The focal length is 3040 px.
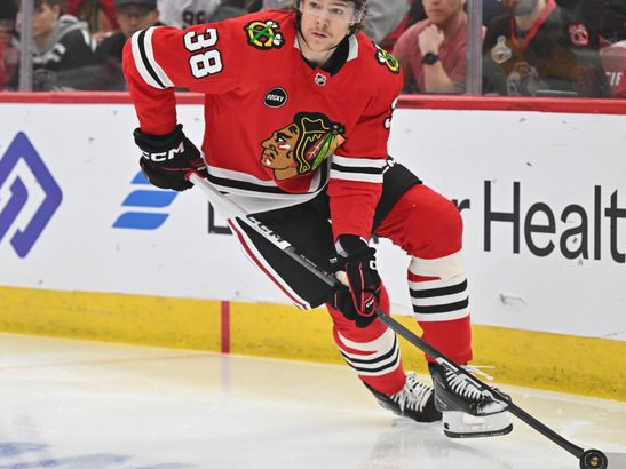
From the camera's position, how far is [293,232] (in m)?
7.29

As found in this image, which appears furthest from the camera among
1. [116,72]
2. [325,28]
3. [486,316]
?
[116,72]

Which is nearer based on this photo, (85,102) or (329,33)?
(329,33)

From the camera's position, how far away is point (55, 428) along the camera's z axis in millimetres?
7504

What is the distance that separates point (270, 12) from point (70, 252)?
11.3ft

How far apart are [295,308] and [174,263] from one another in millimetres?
601

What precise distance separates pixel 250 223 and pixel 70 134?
3.16 m

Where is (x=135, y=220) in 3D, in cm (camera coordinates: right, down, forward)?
(-59, -5, 1018)

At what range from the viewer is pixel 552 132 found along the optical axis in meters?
8.53

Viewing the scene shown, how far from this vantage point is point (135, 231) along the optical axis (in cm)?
1017

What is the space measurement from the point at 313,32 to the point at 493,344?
7.64 feet

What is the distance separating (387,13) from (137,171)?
42.2 inches

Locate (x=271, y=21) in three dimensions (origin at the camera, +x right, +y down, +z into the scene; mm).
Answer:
(-94, -488, 6950)

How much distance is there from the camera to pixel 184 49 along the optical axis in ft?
22.4

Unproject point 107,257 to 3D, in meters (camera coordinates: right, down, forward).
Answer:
(-0.70, 0.08, 10.29)

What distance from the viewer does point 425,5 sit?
9405 millimetres

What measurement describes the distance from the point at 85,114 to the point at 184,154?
3175 mm

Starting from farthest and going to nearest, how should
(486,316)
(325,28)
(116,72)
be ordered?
(116,72), (486,316), (325,28)

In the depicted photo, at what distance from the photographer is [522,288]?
8.65 meters

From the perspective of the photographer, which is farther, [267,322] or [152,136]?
[267,322]

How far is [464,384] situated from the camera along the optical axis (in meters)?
7.18

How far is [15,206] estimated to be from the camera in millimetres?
10621
